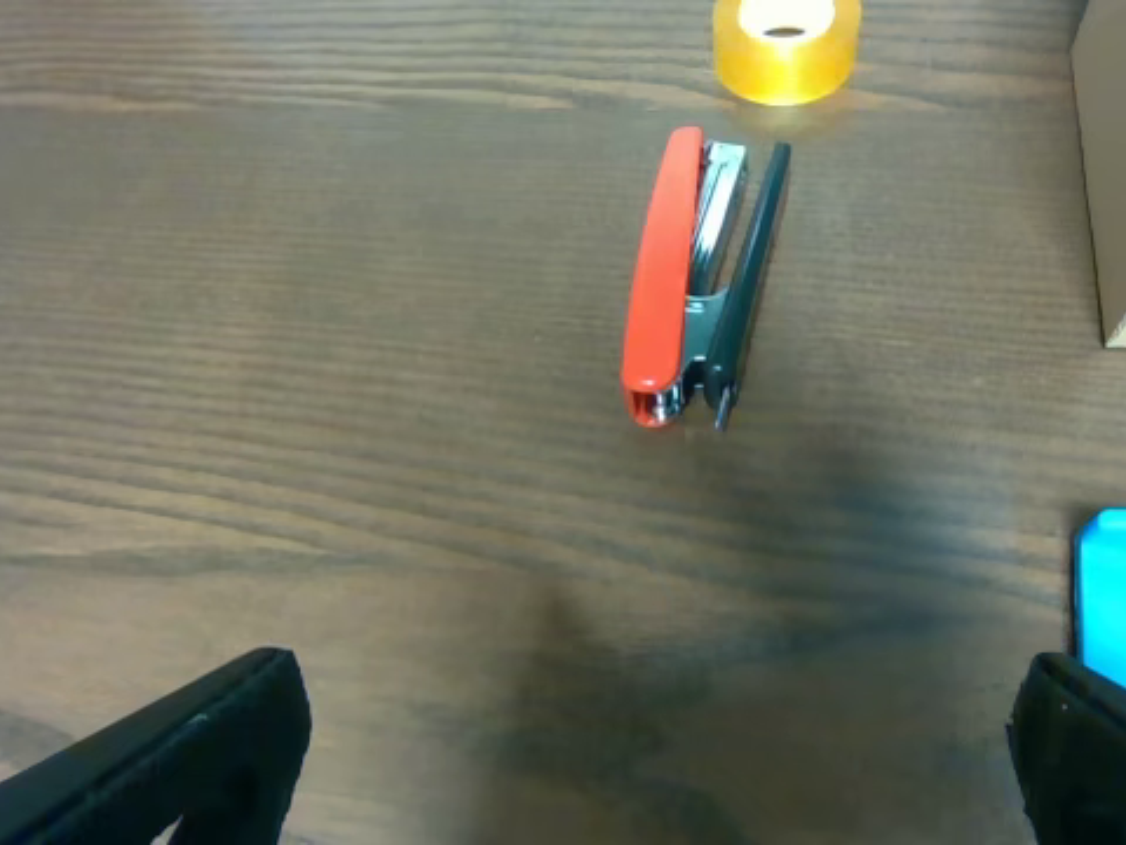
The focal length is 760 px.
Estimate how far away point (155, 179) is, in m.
0.291
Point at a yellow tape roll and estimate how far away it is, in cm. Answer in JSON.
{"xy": [784, 38], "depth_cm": 25.5}
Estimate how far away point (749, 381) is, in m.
0.217
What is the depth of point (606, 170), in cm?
26.6
